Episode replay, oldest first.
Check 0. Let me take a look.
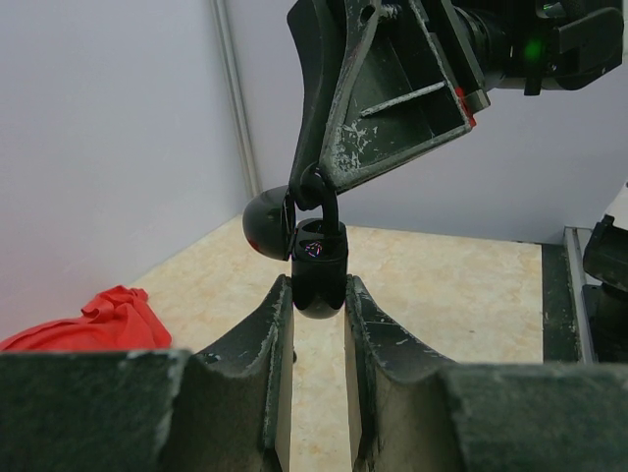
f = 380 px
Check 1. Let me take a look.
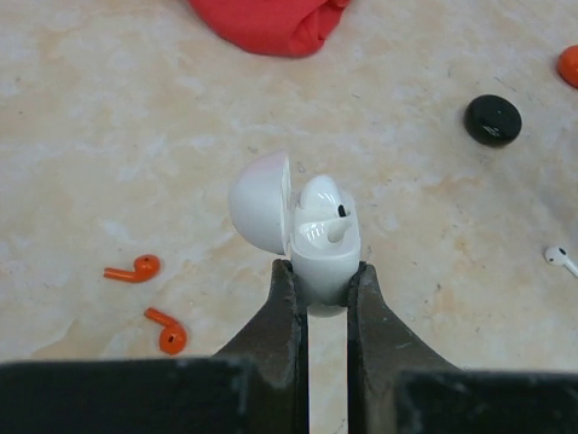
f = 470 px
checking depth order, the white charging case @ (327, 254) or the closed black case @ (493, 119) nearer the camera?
The white charging case.
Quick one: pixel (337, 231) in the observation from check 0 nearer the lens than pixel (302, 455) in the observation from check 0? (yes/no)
No.
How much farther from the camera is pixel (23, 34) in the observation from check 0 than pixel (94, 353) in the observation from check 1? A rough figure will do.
27 cm.
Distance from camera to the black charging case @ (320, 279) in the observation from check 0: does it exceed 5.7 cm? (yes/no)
Yes.
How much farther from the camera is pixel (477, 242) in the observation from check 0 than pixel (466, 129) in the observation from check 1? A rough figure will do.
34 cm.
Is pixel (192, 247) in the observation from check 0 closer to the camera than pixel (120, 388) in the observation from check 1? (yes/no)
No.
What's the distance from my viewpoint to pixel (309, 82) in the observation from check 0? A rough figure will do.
18 cm.
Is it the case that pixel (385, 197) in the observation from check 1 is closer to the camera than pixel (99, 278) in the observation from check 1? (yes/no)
No.
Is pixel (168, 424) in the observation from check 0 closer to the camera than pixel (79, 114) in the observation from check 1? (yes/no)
Yes.
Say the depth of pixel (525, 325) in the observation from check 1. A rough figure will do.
31 cm.
